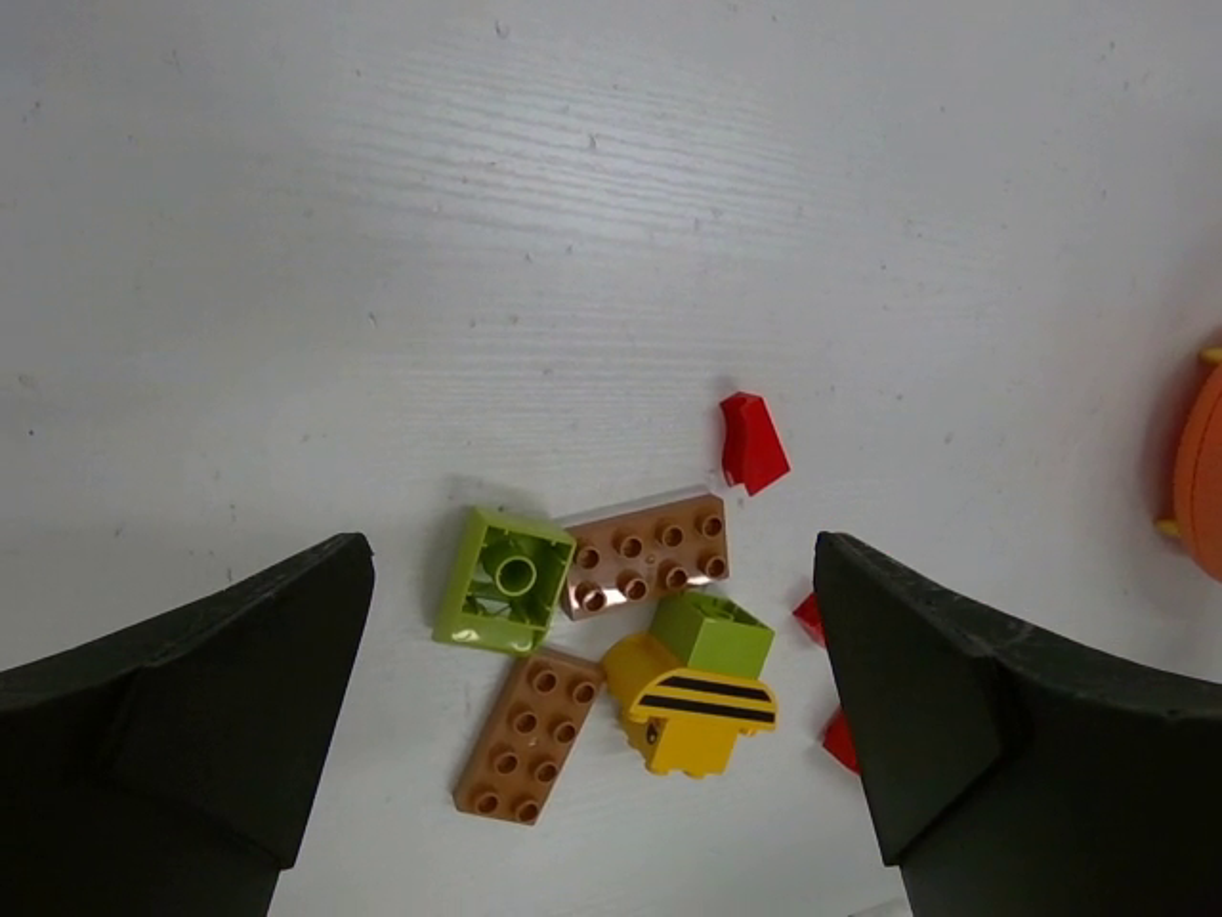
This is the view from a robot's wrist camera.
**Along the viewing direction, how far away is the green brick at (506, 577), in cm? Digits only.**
24.1

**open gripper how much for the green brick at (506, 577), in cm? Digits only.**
3.4

